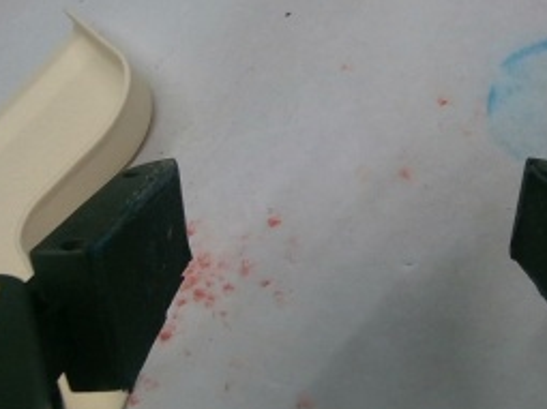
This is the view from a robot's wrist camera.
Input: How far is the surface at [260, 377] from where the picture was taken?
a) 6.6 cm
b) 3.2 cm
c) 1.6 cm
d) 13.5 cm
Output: d
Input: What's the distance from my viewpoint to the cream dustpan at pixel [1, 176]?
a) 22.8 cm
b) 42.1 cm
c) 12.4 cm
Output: a
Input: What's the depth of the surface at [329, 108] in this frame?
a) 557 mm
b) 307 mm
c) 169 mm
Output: c
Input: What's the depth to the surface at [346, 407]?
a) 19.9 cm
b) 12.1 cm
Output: b
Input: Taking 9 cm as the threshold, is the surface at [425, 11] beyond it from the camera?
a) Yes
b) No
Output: a
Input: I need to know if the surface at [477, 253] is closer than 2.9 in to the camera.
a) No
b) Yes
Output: a
